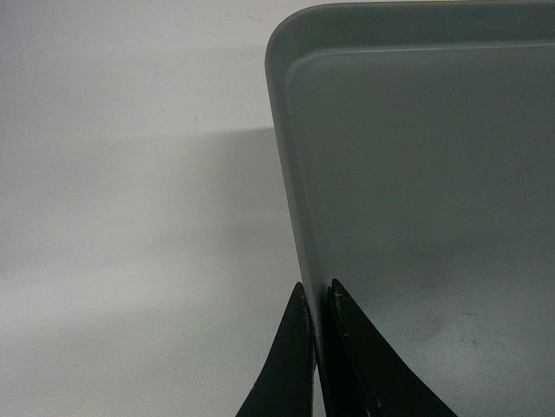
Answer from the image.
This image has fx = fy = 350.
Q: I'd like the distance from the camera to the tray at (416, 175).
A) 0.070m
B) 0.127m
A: B
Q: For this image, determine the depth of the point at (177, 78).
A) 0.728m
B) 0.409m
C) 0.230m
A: C
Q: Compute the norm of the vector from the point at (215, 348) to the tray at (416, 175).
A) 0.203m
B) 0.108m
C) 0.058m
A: B
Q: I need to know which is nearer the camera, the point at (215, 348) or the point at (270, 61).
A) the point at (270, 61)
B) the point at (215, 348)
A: A
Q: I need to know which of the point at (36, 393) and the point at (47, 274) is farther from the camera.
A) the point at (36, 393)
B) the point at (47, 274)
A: B
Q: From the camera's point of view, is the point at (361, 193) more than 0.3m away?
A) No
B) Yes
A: A
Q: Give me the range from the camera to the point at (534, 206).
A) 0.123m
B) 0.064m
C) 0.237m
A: A
